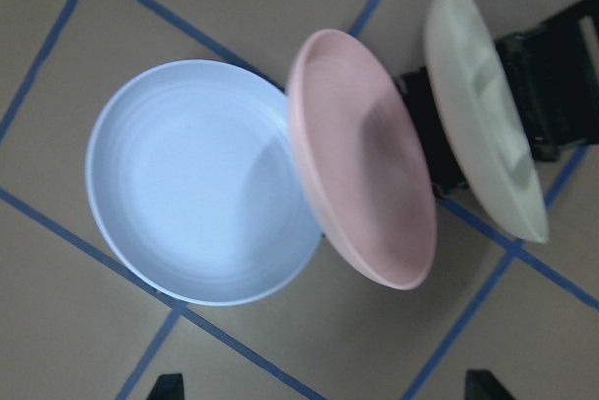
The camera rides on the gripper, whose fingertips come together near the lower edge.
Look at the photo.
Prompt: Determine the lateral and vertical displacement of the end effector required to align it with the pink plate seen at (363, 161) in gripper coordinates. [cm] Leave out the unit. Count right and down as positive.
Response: 5.0, -7.8

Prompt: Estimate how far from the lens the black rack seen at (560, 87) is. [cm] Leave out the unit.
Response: 41.3

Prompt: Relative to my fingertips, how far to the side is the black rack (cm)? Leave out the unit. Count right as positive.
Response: 23.3

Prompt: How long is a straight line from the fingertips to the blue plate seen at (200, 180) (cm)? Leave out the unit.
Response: 30.0

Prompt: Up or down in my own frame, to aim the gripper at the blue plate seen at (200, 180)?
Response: up

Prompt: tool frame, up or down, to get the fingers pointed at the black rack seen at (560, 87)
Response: up

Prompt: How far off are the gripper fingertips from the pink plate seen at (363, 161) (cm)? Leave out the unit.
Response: 24.9

